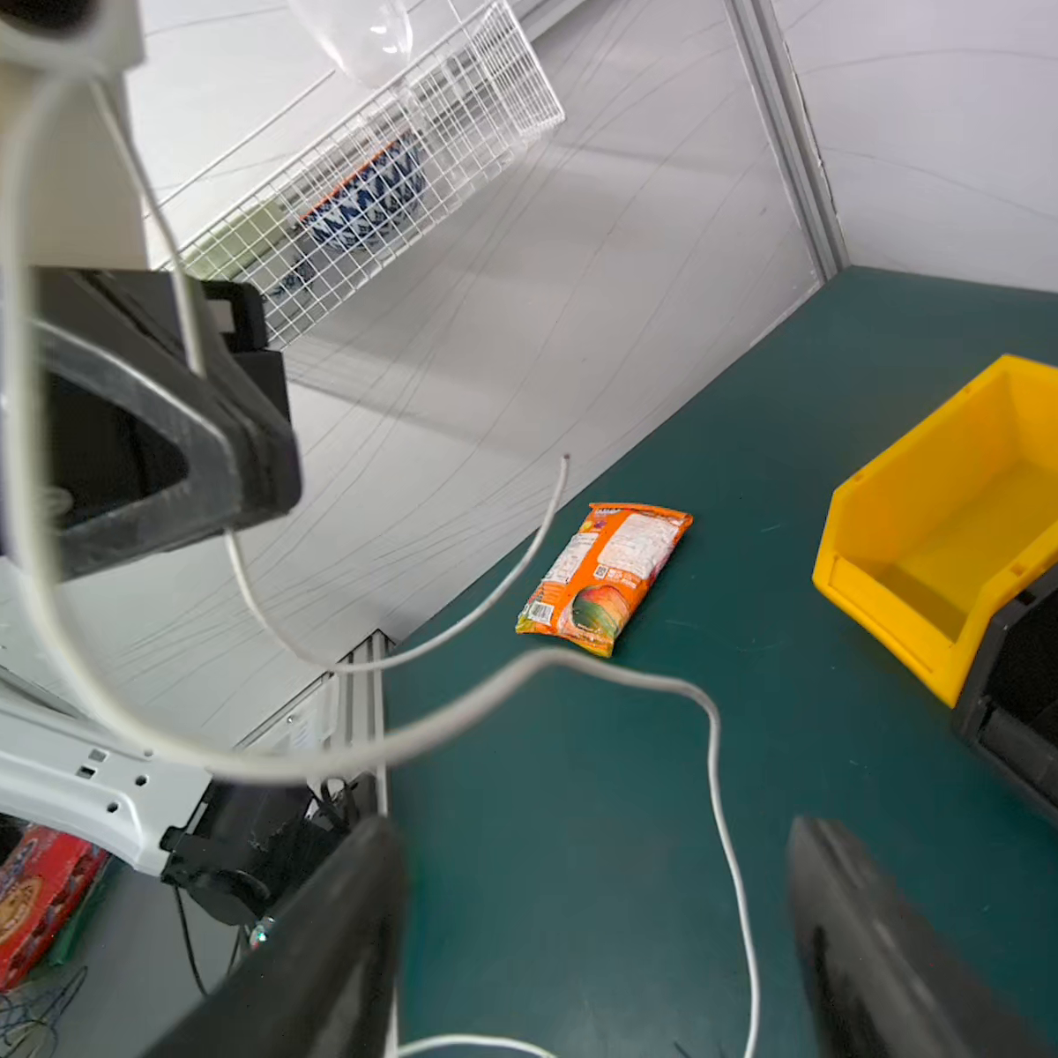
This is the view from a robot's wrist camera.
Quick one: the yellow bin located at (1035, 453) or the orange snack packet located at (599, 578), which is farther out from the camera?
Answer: orange snack packet
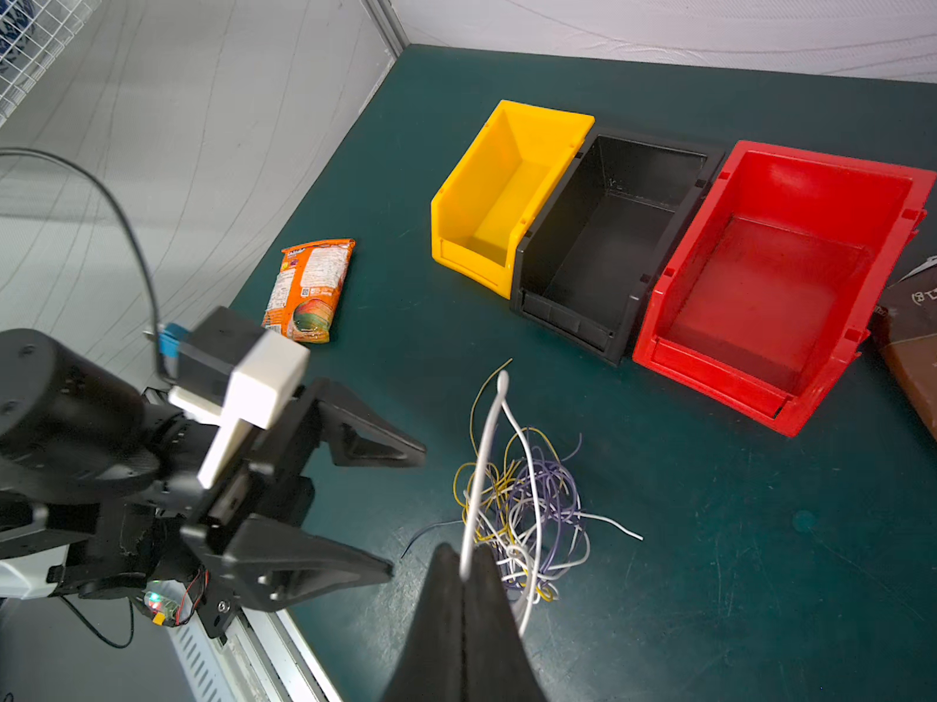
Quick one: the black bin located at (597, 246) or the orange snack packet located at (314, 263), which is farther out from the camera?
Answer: orange snack packet
